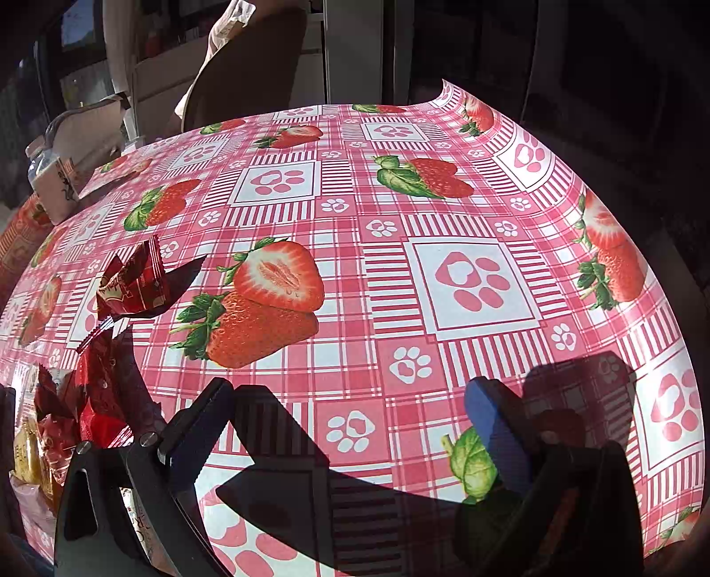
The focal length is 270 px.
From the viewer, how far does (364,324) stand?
12.8cm

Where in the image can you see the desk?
(444,213)

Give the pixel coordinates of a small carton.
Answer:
(60, 189)
